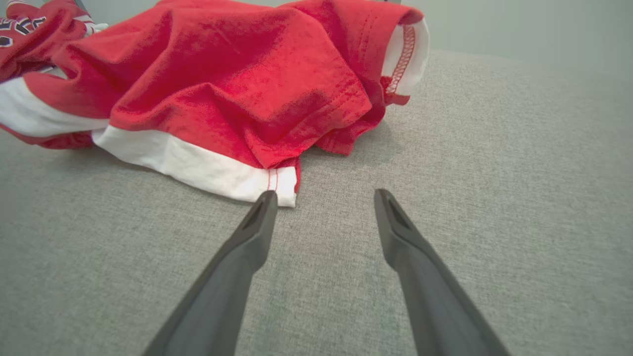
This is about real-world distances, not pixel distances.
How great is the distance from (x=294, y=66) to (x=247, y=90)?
3.3cm

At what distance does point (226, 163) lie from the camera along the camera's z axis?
0.15 metres

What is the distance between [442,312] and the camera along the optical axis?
59 mm

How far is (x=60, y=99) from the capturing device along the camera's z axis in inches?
5.56

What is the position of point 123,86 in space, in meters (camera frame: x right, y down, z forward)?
(-0.123, -0.058, 0.152)

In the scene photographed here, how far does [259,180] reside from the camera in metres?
0.15

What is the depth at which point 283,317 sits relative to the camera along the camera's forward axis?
0.401 feet

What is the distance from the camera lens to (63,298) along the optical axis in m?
0.13

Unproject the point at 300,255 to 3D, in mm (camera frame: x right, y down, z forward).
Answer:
(-9, 45, 139)

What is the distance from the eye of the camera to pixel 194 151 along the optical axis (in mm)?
153

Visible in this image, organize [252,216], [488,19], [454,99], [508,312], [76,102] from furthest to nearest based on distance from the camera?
[488,19] > [454,99] > [76,102] > [508,312] > [252,216]

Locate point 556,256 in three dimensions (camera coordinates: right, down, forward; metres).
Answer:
(0.138, 0.046, 0.135)

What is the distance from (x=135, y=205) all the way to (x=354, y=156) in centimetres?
15.5

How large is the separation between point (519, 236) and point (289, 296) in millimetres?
139

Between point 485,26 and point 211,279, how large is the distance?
0.77 meters

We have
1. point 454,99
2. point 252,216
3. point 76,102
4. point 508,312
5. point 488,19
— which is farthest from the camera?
point 488,19

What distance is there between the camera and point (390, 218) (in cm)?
8.8

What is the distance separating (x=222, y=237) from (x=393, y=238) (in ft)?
0.35

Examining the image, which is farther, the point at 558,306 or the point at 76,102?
the point at 76,102

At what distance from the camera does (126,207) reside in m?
0.16

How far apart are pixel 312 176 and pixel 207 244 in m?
0.08

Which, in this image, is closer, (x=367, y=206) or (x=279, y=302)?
(x=279, y=302)
